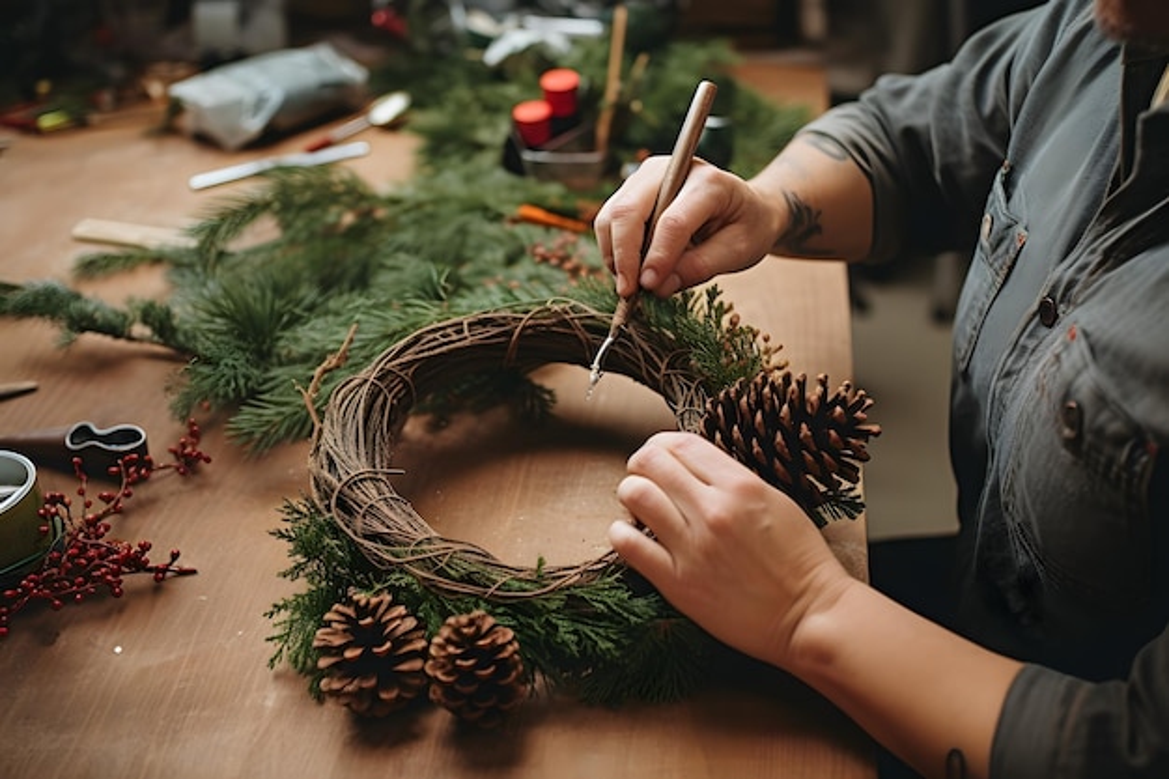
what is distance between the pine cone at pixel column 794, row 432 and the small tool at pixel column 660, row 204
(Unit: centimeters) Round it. Roughly 18 cm.
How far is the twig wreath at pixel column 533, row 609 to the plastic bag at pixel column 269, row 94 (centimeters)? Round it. Roughly 69 cm.
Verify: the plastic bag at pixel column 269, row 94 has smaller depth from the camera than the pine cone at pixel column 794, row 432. No.
